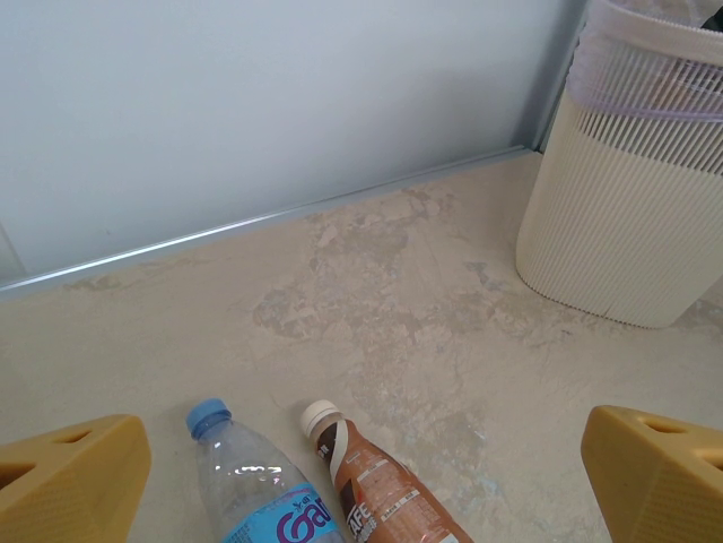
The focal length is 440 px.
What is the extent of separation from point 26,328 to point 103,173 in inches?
8.09

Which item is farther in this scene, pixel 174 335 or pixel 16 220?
pixel 16 220

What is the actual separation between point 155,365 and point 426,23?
597 mm

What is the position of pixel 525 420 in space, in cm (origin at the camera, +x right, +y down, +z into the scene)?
(15.5, 13.9, 40.3)

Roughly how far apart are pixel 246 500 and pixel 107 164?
0.434 metres

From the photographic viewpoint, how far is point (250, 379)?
0.407m

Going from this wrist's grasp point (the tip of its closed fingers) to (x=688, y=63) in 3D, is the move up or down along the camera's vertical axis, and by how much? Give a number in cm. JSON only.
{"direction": "up", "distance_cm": 19.2}

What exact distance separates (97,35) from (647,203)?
1.878ft

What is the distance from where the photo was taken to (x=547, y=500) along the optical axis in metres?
0.348

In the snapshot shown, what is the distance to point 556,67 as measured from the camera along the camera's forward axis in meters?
0.844

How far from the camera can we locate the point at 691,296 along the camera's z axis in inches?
18.46

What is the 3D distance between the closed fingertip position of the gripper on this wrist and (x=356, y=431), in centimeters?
26.3

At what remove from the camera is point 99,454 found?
3.14 inches

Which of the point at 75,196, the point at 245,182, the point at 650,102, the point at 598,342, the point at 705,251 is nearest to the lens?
the point at 650,102

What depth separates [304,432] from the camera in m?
0.353

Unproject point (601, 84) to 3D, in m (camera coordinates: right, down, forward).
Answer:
(0.208, -0.156, 0.371)

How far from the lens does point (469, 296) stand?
522 mm

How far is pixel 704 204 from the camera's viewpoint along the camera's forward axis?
390 mm

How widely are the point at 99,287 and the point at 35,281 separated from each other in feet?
0.235

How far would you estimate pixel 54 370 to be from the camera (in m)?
0.392

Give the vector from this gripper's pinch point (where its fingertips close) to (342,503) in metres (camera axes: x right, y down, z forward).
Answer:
(-0.010, 0.127, 0.206)

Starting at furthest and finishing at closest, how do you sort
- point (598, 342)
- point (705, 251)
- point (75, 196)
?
point (75, 196) → point (598, 342) → point (705, 251)

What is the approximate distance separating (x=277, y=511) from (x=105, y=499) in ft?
0.735

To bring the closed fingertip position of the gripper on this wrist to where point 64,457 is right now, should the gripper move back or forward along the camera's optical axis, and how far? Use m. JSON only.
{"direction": "back", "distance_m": 0.021}

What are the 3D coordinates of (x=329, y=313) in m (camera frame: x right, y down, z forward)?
(-0.030, 0.049, 0.479)

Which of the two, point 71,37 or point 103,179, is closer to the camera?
point 71,37

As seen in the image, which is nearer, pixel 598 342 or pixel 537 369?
pixel 537 369
